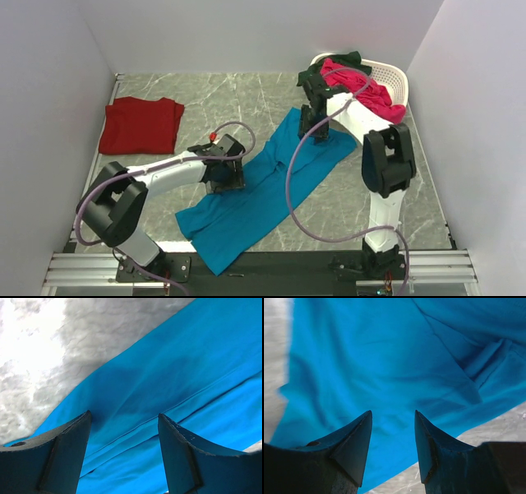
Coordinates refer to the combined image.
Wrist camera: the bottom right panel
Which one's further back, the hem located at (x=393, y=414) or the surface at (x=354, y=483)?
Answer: the hem located at (x=393, y=414)
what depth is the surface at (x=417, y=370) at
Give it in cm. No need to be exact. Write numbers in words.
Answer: eighteen centimetres
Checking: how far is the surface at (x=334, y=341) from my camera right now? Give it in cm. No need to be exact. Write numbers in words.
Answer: seventeen centimetres
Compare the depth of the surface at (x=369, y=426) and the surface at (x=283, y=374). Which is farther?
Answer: the surface at (x=283, y=374)
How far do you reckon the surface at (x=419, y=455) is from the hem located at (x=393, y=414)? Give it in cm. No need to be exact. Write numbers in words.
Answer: twelve centimetres
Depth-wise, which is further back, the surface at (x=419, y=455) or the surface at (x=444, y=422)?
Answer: the surface at (x=444, y=422)
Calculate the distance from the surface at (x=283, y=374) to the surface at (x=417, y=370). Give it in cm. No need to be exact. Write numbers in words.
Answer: seventeen centimetres
